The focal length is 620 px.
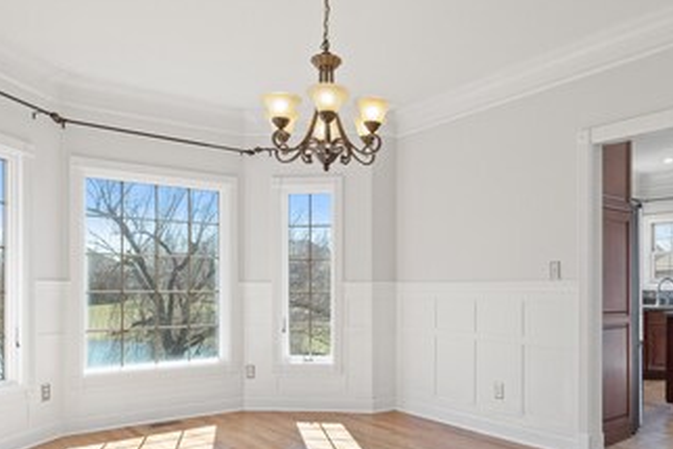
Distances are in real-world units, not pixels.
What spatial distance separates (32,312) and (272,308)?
1953 millimetres

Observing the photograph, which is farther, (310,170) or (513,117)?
(310,170)

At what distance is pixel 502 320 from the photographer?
4.74m

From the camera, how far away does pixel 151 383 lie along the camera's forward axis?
5411mm

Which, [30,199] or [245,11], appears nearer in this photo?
[245,11]

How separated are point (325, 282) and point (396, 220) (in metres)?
0.90

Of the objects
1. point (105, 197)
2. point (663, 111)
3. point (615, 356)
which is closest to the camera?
point (663, 111)

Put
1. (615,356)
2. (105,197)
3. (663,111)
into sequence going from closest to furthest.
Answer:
(663,111) → (615,356) → (105,197)

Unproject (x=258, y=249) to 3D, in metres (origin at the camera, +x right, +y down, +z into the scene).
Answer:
(-0.72, 0.25, 5.88)

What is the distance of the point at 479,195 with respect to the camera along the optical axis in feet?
16.6

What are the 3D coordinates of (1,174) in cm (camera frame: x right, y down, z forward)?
(-241, -34, 477)

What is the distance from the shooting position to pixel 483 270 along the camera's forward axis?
16.3ft

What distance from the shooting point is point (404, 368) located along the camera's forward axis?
5.68 metres

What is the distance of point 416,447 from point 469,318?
120cm

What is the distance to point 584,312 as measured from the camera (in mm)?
4129

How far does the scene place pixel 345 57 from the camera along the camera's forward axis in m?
4.63

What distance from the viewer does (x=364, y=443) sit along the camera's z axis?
4.52 metres

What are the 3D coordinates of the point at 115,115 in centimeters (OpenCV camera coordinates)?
(-182, -88, 548)

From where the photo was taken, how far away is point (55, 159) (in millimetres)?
5156

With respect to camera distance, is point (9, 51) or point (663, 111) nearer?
point (663, 111)

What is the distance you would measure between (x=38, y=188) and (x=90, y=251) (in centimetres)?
66

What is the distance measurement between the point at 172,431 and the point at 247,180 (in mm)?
2347

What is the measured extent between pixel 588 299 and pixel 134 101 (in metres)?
4.03
